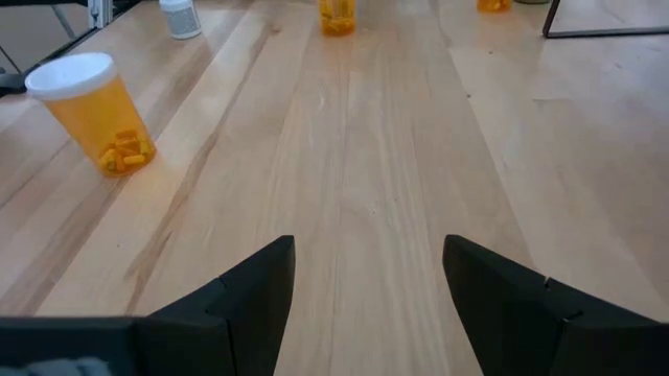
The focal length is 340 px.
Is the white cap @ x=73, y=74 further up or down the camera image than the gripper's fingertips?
In the camera image, the white cap @ x=73, y=74 appears further up.
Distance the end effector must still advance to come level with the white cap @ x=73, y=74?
I'd say 98 millimeters.
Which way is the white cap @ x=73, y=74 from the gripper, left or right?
Hmm, left.
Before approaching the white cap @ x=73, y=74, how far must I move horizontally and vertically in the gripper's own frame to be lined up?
You'd move 155 millimeters left and 50 millimeters up.
